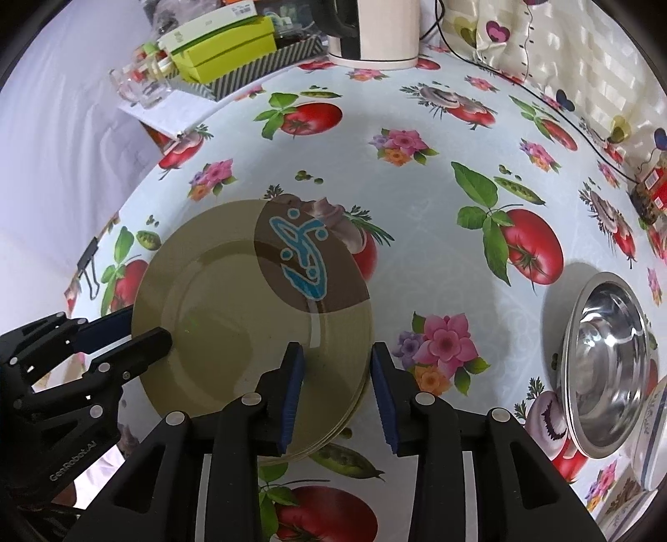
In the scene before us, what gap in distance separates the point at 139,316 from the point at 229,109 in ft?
0.915

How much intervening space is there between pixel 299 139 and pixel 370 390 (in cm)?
22.2

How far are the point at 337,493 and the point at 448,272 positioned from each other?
156 millimetres

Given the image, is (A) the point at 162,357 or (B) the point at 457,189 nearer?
(A) the point at 162,357

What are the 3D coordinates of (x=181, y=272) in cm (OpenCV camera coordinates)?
(-9.4, -0.7, 13.9)

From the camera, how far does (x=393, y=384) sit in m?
0.087

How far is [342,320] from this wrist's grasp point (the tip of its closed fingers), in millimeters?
21

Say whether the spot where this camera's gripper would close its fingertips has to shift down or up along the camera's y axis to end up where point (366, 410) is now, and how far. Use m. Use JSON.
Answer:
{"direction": "down", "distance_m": 0.036}

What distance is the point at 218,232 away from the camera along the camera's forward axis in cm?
14.0

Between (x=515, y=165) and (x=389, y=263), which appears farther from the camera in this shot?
(x=515, y=165)

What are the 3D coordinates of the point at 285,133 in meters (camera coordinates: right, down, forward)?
(-0.048, -0.151, 0.223)

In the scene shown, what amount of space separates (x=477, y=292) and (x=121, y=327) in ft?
0.765

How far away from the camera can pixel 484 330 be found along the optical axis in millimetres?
139

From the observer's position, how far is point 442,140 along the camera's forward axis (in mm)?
200

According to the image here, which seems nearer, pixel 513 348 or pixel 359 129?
pixel 513 348

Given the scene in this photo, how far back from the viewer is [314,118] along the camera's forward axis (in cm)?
22.8

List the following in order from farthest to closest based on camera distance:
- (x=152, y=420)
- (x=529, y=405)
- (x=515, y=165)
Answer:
(x=515, y=165), (x=152, y=420), (x=529, y=405)

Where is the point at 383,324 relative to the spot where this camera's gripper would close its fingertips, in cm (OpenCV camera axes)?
(2.9, -1.2, 2.0)

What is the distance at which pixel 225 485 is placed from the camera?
4.2 centimetres

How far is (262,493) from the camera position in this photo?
0.118m

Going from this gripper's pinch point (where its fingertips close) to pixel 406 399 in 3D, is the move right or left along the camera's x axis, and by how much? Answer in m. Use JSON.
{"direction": "right", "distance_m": 0.024}

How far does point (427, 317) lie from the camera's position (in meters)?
0.147

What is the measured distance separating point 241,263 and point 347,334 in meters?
0.072

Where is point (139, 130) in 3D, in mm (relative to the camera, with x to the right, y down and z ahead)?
(-725, -575, 625)

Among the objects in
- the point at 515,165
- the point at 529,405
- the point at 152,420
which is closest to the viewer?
the point at 529,405

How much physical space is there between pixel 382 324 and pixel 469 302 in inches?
2.33

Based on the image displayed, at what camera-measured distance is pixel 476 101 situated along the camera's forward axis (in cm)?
22.8
